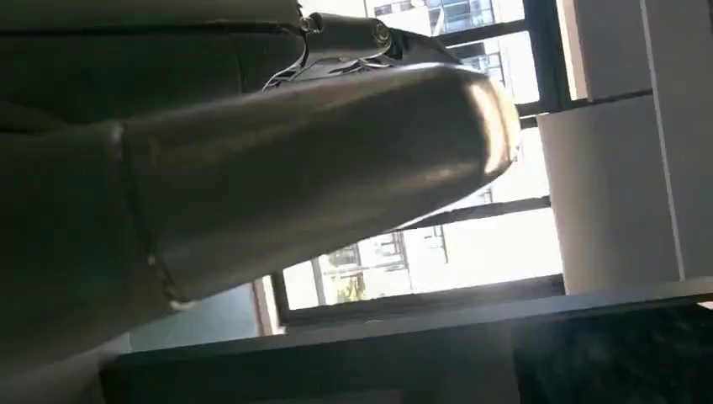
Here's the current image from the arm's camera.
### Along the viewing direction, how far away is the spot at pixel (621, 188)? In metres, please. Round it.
Approx. 1.62 m

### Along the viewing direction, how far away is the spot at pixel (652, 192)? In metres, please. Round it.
Approx. 1.60 m

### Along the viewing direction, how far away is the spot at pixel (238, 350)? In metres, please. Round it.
Approx. 0.36 m

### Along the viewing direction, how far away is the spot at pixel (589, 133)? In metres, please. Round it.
Approx. 1.64 m

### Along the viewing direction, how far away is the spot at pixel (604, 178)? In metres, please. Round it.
Approx. 1.63 m

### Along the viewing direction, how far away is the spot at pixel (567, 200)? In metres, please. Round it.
Approx. 1.67 m

